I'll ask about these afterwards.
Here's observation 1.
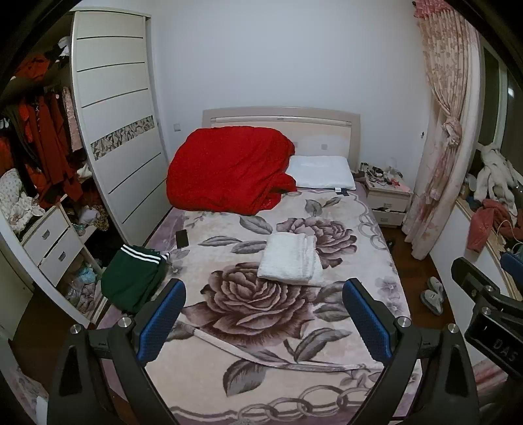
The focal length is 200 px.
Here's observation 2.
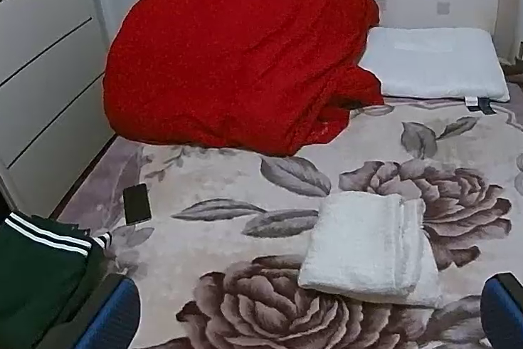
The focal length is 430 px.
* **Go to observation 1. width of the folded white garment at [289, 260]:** 24.7 cm.
